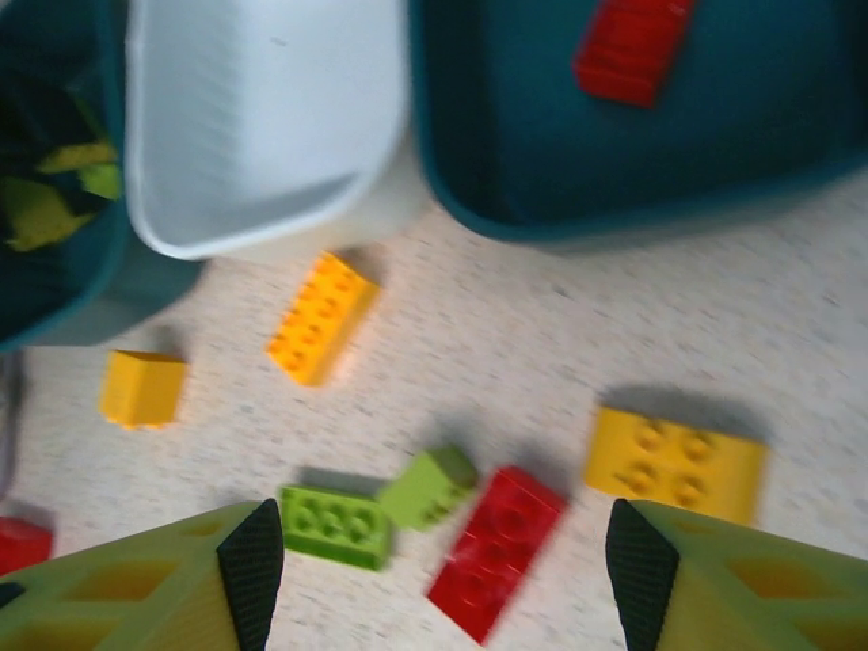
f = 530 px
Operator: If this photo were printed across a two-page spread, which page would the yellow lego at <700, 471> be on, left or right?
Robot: right
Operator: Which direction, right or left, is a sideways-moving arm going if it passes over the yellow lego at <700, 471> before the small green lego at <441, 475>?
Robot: left
